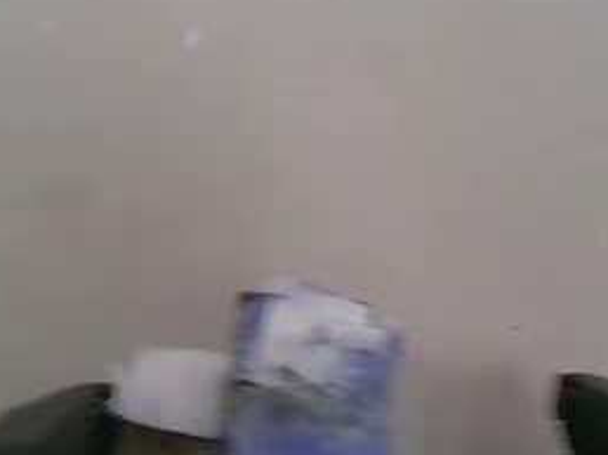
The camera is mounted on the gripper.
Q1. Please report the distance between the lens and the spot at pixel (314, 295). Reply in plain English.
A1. Measured from the camera, the spot at pixel (314, 295) is 100 mm away.

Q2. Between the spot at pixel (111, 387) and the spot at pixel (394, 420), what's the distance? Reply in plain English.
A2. Taking depth into account, the spot at pixel (111, 387) and the spot at pixel (394, 420) are 33 mm apart.

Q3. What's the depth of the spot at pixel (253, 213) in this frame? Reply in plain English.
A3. The estimated depth of the spot at pixel (253, 213) from the camera is 127 mm.

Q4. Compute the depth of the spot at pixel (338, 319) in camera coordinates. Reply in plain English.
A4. The distance between the lens and the spot at pixel (338, 319) is 98 mm.

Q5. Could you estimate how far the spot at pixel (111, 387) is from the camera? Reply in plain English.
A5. The spot at pixel (111, 387) appears at a camera distance of 102 mm.

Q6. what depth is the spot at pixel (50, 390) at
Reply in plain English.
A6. From the lens, the spot at pixel (50, 390) is about 104 mm away.

